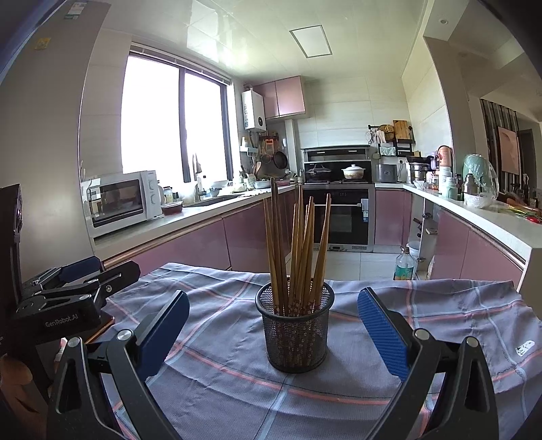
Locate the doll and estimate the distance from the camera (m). not in view
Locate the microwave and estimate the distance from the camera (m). (122, 200), 0.75 meters
